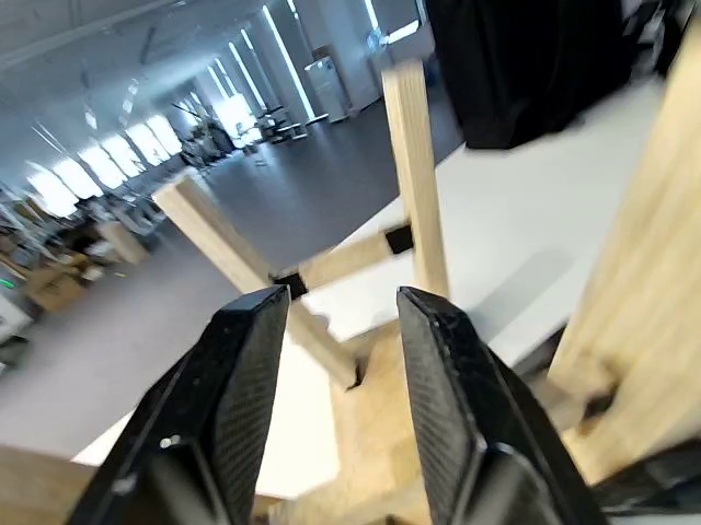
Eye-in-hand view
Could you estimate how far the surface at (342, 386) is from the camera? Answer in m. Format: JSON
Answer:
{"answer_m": 0.31}
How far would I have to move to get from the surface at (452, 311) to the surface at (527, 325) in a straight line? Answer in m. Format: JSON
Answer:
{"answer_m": 0.27}
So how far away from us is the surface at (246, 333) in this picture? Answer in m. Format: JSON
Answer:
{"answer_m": 0.07}
